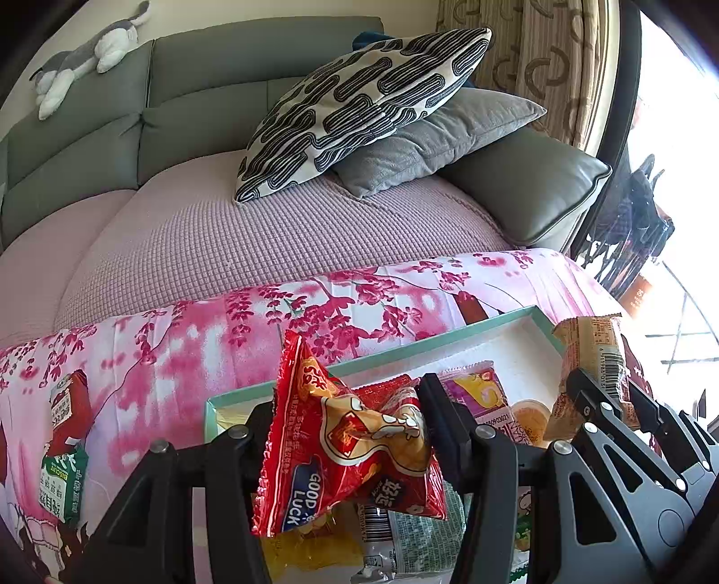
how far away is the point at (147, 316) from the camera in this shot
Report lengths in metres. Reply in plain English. Along the camera's viewing axis, the point at (147, 316) is 0.214m out.
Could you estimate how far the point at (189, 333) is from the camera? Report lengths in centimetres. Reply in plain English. Seen from the camera, the point at (189, 333) lies at a depth of 20.4cm.
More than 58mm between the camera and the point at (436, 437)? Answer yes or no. Yes
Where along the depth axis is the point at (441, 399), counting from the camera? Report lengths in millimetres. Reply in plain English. Looking through the camera, the point at (441, 399) is about 91mm away.
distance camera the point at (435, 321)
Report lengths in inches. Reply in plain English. Seen from the camera, the point at (435, 321) lies at a depth of 9.4in.
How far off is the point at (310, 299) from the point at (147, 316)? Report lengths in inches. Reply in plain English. The distance separating the point at (147, 316) and the point at (310, 299) is roughly 6.6in.
